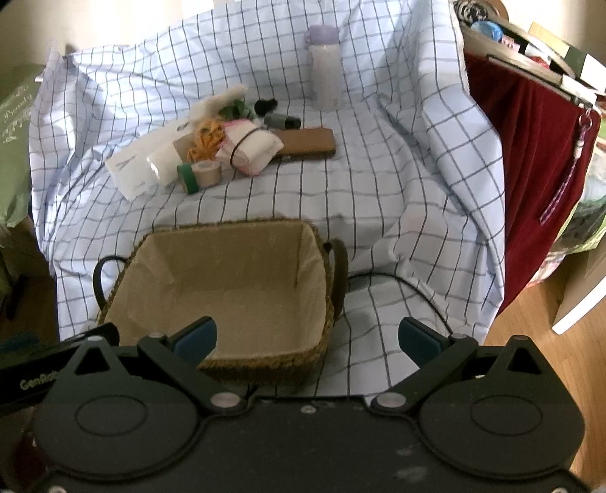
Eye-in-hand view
**Question:** How far does the camera sit from the brown case seen at (307, 143)? A rough figure will do. Spell it out.
**Answer:** forty-two centimetres

**Question:** From the camera's point of view, is the red drape seen at (530, 178) or the orange yarn ball seen at (208, 142) farther away?
**Answer:** the orange yarn ball

**Question:** Along the viewing direction, how far away is the white box seen at (131, 169)? A rough figure will do. Spell it out.
**Answer:** thirty-six centimetres

**Question:** How far does the woven basket seen at (322, 341) lie from the point of view of this shot? A rough figure will do. Spell it out.
**Answer:** twenty-three centimetres

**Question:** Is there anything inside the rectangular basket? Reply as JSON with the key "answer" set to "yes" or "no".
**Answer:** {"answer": "no"}

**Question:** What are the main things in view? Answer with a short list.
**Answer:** Lined basket, bottle, orange bundle, rolled cloth, brown case, checked sheet, red fabric, black gripper

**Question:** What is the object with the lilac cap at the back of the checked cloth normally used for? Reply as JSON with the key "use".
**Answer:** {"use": "holding liquid, such as a drink"}

